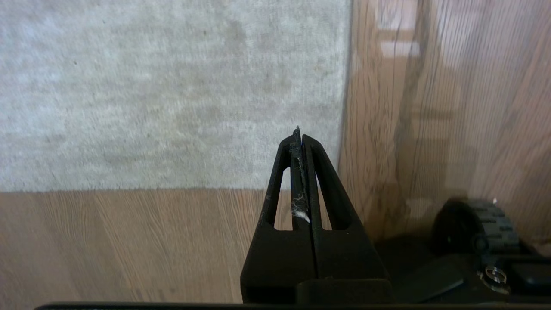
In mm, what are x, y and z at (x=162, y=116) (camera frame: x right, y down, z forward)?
(-201, -74, 487)

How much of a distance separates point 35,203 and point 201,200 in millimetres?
341

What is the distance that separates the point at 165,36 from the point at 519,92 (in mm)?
578

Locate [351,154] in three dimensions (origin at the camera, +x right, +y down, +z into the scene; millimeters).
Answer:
(137, -8, 521)

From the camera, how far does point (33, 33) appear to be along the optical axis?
0.437 meters

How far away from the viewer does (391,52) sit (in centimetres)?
44.4

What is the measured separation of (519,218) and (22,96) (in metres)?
0.960

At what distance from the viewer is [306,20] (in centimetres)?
42.6

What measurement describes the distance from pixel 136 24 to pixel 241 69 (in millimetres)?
169

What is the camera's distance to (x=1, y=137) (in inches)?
20.22

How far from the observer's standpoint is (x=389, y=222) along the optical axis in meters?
0.580

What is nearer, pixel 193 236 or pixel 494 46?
pixel 494 46

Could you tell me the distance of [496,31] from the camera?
424 millimetres

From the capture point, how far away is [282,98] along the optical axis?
47.3cm

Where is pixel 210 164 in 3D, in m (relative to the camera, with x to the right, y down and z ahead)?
(-0.125, 0.010, 0.526)

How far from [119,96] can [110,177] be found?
0.164 meters

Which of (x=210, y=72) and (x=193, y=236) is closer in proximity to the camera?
(x=210, y=72)

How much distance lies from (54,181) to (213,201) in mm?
313

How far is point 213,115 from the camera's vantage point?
48.6cm

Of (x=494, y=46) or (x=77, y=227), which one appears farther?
(x=77, y=227)

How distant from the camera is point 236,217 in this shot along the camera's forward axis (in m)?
0.586
